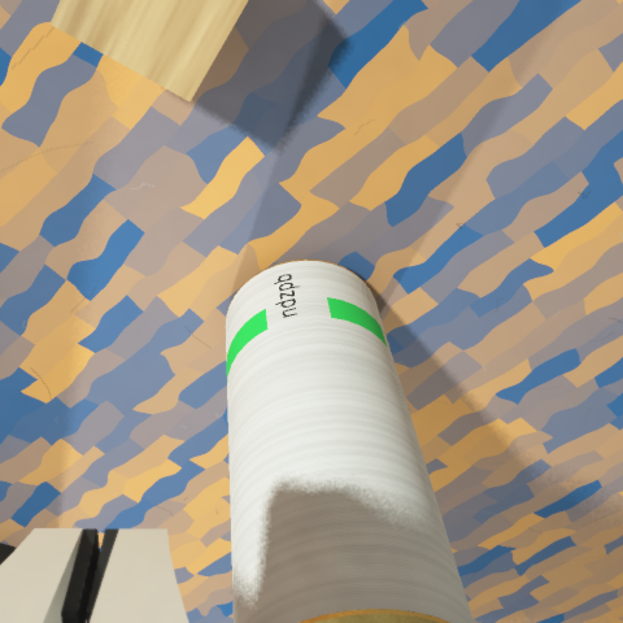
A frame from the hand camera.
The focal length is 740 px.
(1) What forward advance puts the fingertips level with the spot at pixel (310,9)? Answer in centimetres.
Solution: 13.5 cm
(2) What's the horizontal offset of the spot at pixel (445,8) from the tool tip in this view? Answer in centimetres.
Solution: 7.6 cm right
(3) so is the can near (327,461) left of the tool tip or what
Solution: no
(4) my fingertips and the spot at pixel (0,130), less than 8 cm apart?
Solution: no
(5) Which way, up or down in the wrist camera picture, should the jaws move so they point straight at the spot at pixel (445,8)?
Solution: up
(6) You're looking through the wrist camera. How would you move to aim straight at the spot at pixel (310,9)? Answer in centimetres.
Solution: 3.9 cm right, 6.4 cm up
(7) What advance is still needed to bring the fingertips level with the can near (327,461)? Answer in centimetres.
Solution: 6.1 cm
